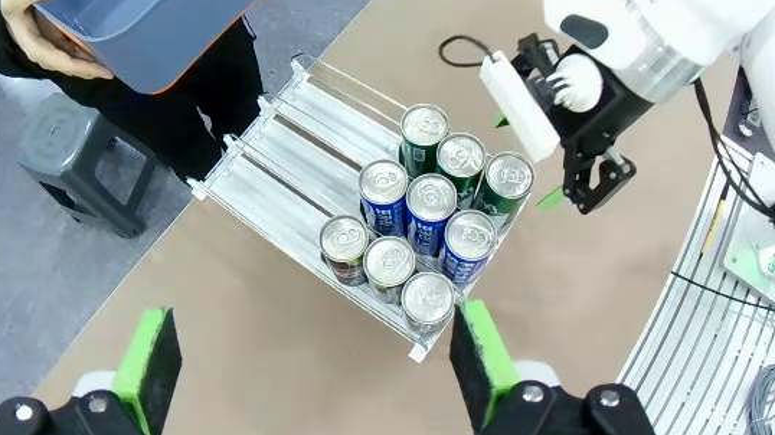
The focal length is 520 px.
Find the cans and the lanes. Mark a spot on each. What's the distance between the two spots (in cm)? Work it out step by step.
Cans: at (429, 221), depth ≈ 49.9 cm
Lanes: at (301, 127), depth ≈ 72.7 cm
Gap across the image ≈ 16.7 cm
Depth gap = 72.7 - 49.9 = 22.8 cm
Straight-line distance = √(gap across the image² + depth gap²) = √(16.7² + 22.8²) = 28.3 cm
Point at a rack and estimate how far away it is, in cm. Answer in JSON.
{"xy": [287, 164], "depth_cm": 70.5}
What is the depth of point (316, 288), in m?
0.628
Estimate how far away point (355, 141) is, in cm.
70.4
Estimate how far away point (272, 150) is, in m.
0.719
